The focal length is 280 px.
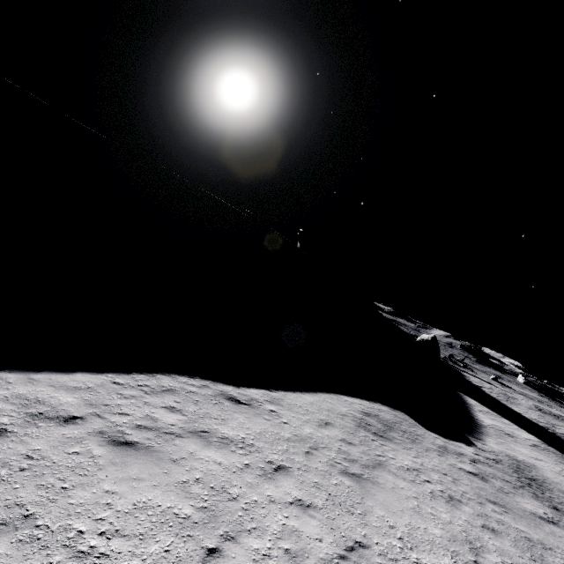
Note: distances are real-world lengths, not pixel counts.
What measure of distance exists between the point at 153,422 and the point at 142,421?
267mm

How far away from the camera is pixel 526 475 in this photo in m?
14.2

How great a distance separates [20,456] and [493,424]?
29.6 metres

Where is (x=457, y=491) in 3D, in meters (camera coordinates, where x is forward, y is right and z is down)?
(9.13, 5.69, 6.78)

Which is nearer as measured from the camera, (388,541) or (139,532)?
(139,532)

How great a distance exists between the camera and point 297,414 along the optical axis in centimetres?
1030

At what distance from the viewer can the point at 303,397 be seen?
40.8ft

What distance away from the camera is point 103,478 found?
499cm

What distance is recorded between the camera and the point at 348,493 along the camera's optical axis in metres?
6.86

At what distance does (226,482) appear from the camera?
5.84 meters

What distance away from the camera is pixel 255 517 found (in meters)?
5.21

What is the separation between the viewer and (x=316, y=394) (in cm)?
1342

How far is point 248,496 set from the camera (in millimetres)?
5668

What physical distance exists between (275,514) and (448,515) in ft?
17.4

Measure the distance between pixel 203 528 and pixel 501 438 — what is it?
23891 mm

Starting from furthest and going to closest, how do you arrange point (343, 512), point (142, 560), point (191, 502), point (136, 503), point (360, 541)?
point (343, 512) > point (360, 541) > point (191, 502) > point (136, 503) > point (142, 560)

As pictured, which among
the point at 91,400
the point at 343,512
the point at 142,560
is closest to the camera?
the point at 142,560

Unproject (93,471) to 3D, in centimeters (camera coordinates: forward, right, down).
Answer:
(505, -337, 340)

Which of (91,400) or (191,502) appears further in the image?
(91,400)

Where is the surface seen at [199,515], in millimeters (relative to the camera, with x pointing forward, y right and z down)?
(4891, -1429, 4042)

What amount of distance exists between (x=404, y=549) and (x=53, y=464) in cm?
691

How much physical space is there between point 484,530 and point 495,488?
14.7ft

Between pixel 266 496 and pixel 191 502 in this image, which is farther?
pixel 266 496
